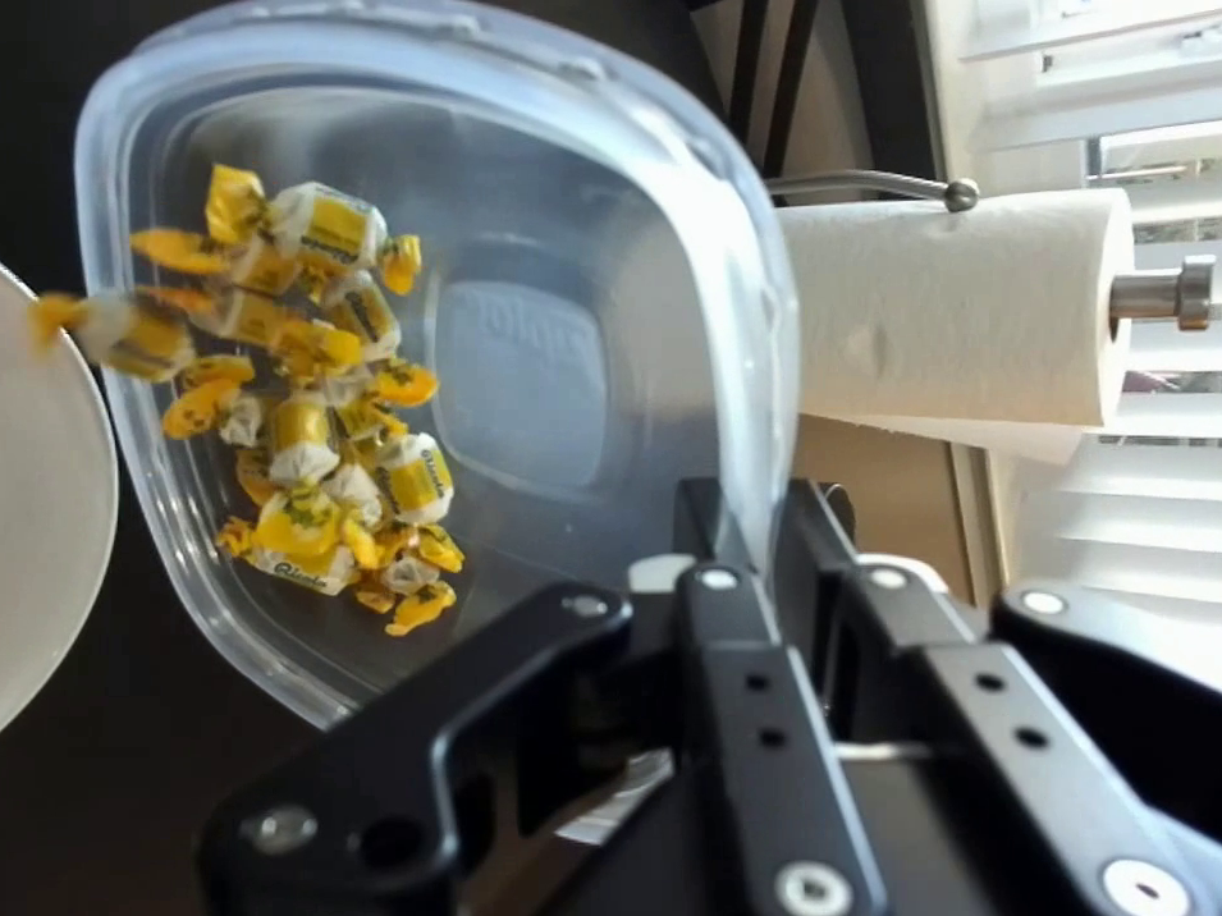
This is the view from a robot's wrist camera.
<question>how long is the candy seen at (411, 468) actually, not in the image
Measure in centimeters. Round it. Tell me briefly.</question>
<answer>Along its longest axis, the candy seen at (411, 468) measures 2 centimeters.</answer>
